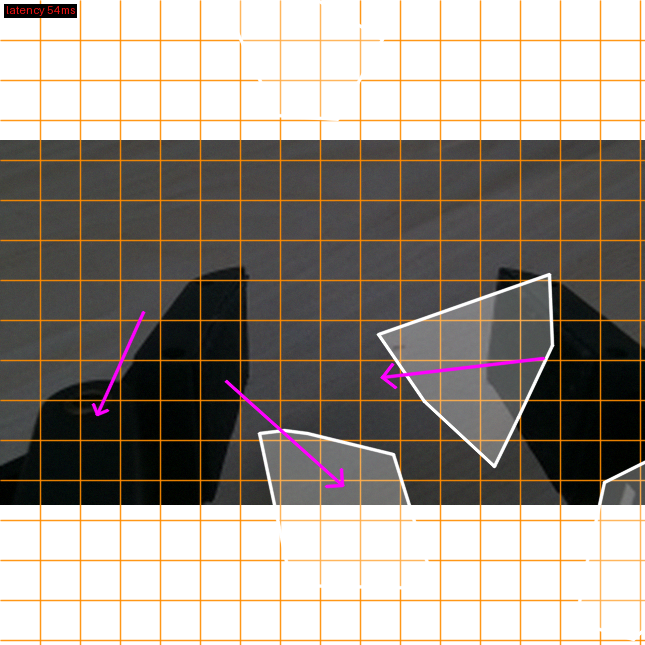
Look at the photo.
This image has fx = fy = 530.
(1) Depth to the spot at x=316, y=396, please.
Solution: 129 mm, roughly.
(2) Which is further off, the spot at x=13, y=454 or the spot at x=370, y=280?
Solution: My answer is the spot at x=370, y=280.
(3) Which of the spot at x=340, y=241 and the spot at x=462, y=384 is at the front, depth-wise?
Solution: The spot at x=462, y=384 is closer.
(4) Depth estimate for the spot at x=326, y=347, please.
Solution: About 136 mm from the camera.
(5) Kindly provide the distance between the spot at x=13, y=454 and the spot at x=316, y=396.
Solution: 70 mm
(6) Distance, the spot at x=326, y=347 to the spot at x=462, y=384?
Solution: Around 35 mm, point to point.
